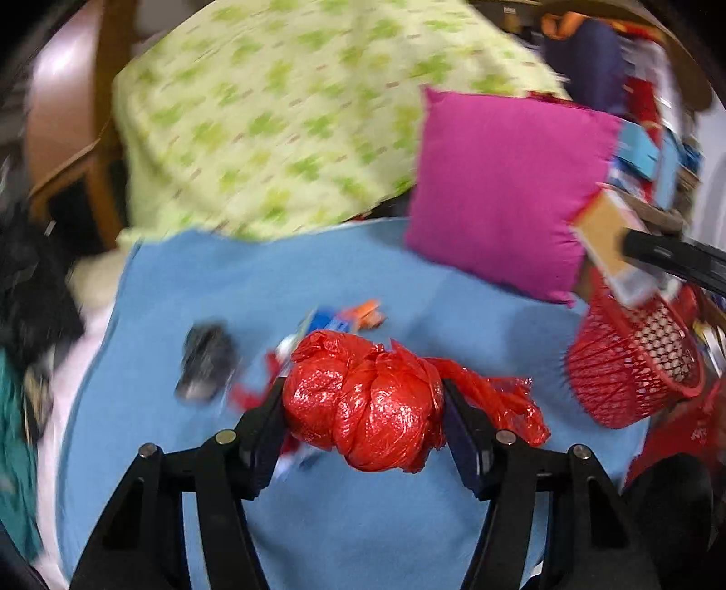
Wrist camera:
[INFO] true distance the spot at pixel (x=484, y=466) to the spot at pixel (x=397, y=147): 846 mm
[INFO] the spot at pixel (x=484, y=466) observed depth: 62 mm
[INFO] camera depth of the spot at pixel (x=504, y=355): 345 mm
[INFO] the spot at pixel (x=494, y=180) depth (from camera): 382 mm
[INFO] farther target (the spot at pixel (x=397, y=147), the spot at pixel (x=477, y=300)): The spot at pixel (x=397, y=147)
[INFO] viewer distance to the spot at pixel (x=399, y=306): 429 mm
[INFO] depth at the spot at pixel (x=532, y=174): 336 mm
